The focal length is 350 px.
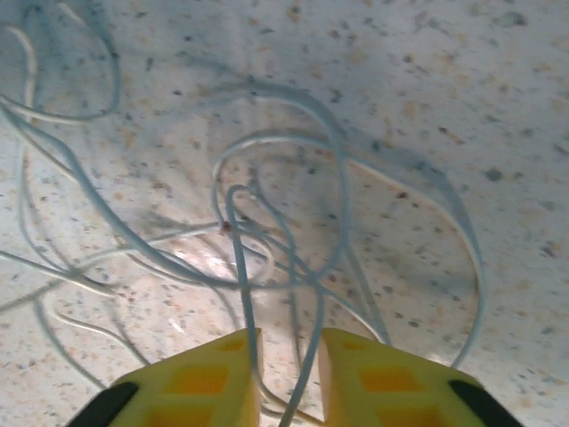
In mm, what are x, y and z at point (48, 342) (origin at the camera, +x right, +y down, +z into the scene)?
(-97, 51, 140)

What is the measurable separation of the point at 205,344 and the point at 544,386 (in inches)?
3.67

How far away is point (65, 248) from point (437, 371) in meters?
0.13

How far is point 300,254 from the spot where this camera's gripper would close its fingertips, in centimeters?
2.7

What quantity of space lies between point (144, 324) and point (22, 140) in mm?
80

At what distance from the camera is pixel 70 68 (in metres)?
0.11

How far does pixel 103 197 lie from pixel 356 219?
0.283 ft

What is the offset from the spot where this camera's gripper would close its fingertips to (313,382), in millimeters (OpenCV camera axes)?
(8, 19, 20)

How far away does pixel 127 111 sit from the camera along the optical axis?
0.11 m

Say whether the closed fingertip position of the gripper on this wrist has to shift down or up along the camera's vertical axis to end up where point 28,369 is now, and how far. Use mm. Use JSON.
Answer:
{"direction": "down", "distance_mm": 30}

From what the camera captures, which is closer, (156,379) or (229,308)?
(156,379)

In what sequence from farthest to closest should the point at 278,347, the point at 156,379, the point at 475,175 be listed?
1. the point at 278,347
2. the point at 475,175
3. the point at 156,379

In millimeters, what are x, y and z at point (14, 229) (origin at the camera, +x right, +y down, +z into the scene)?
(-105, 5, 133)

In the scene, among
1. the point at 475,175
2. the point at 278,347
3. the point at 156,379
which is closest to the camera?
the point at 156,379

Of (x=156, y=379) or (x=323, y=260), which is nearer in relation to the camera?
(x=156, y=379)

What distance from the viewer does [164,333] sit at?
12.5 cm

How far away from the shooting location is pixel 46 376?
0.14 meters

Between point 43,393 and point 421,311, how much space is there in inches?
6.20

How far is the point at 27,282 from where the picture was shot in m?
0.14

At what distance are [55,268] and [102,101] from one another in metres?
0.07

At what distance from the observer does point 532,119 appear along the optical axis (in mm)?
85

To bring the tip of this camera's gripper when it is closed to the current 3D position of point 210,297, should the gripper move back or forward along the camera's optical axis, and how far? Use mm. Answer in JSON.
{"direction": "forward", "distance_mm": 24}

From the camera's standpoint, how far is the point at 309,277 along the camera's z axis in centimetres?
10.7

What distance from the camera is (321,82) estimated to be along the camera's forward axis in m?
0.10

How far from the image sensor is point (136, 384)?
6.4 cm

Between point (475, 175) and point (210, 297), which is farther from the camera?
point (210, 297)

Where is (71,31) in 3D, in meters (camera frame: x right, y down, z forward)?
(-0.069, -0.060, 0.111)
